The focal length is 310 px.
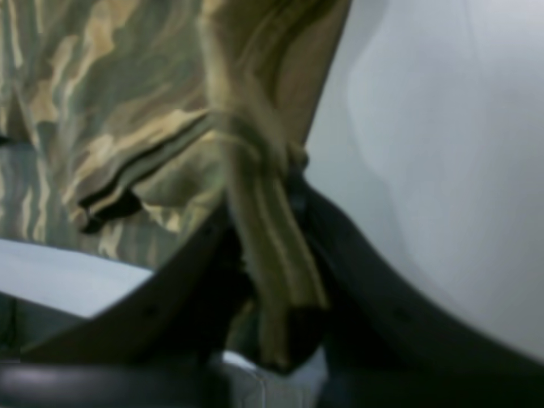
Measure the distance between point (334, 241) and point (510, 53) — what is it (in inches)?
3.14

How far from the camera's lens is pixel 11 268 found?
30.5 cm

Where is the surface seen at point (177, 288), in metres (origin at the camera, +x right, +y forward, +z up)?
(-0.020, 0.065, -0.018)

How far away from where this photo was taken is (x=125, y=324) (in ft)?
0.183

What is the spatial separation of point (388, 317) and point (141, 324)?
45 millimetres

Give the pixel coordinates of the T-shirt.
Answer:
(82, 113)

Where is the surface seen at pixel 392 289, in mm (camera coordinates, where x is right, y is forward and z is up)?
(25, 64, -18)

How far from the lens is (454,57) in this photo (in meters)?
0.100

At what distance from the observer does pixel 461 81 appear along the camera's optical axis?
100 millimetres

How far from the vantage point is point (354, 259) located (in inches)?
2.85

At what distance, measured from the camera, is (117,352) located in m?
0.049

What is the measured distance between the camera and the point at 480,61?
0.316ft

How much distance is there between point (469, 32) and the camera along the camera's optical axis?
3.81 inches
